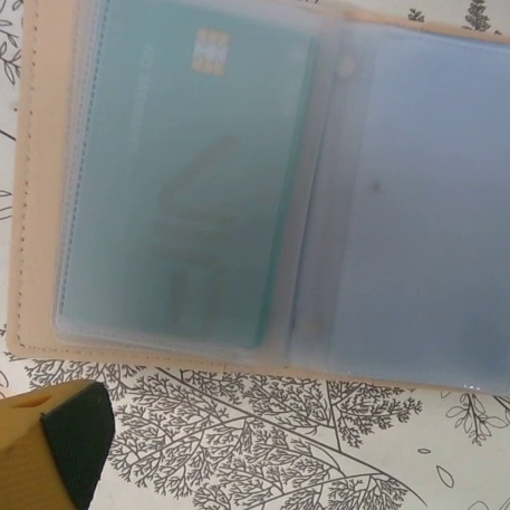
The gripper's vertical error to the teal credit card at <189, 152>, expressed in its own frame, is 42 mm up.
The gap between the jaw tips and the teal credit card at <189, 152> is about 71 mm.
